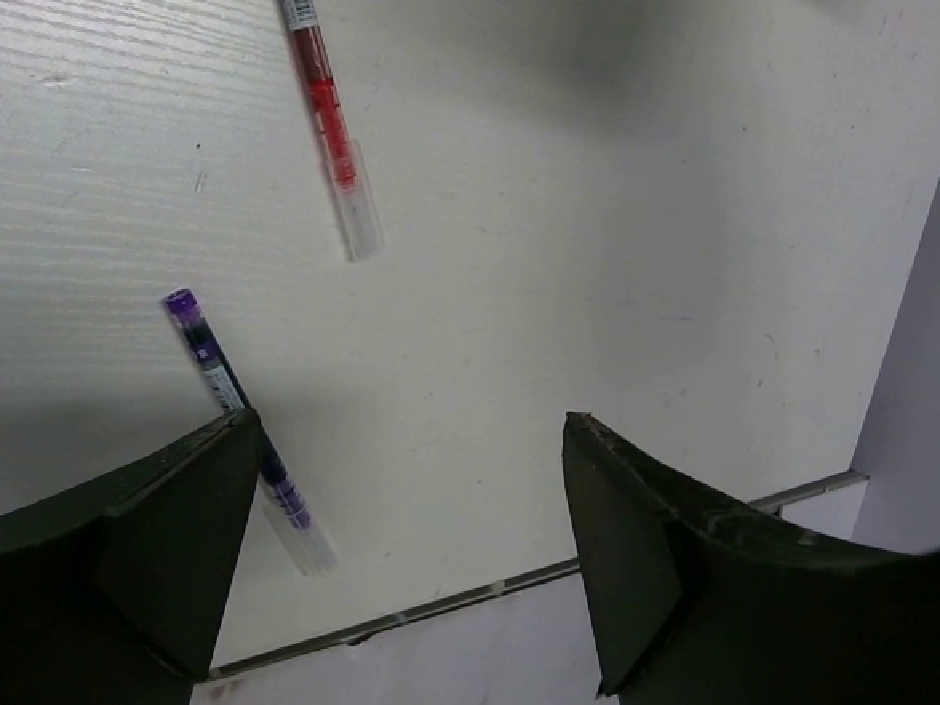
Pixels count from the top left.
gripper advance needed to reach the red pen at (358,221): 4.6 in
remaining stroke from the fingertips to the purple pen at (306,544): 1.1 in
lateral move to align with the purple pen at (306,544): left by 2.0 in
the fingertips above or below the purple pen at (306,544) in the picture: above
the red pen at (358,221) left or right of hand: left
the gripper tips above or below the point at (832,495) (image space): above
